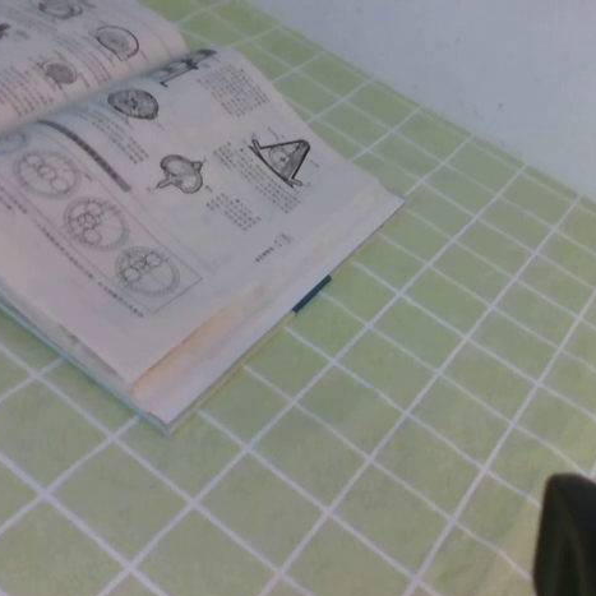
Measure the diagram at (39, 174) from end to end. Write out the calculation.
Actual size ≈ 3.3 cm
Opposite edges: (14, 174), (79, 174)
Apparent size = 79 − 14 = 65 px
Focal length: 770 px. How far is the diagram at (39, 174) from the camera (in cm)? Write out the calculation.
Distance = focal length × actual size ÷ apparent size = 770 × 3.3 ÷ 65 = 39.1 cm
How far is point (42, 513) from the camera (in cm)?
31.8
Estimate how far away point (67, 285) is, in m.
0.378
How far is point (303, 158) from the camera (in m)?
0.525
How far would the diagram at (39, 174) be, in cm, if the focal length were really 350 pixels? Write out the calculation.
Distance = focal length × actual size ÷ apparent size = 350 × 3.3 ÷ 65 = 17.8 cm
